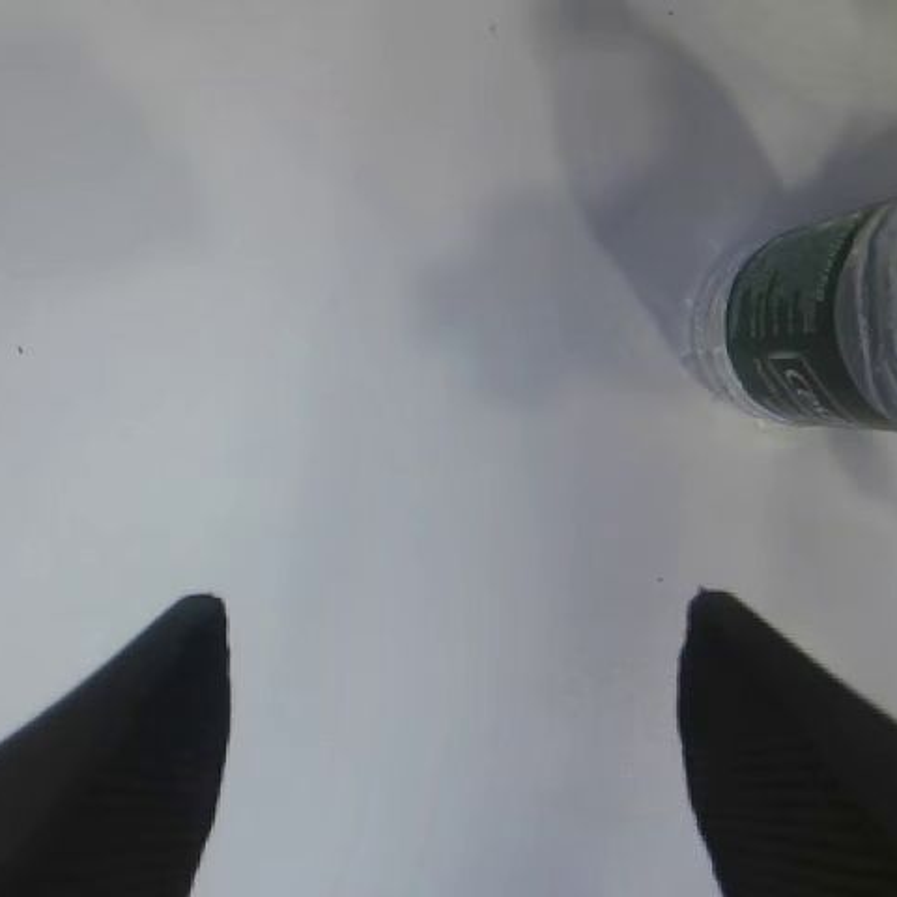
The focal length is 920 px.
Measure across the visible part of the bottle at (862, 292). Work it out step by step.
True size ≈ 5.1 cm
Endpoints: (862, 210), (862, 427)
Size in pixels = 427 - 210 = 217 px
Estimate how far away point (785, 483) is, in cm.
29.2
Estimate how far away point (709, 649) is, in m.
0.107
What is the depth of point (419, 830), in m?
0.278
